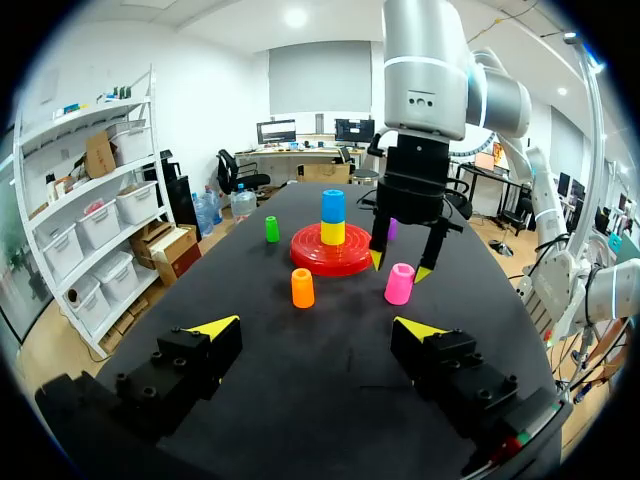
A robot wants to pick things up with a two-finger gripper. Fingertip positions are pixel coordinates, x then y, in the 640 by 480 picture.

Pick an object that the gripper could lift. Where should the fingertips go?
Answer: [[285, 292], [320, 289]]

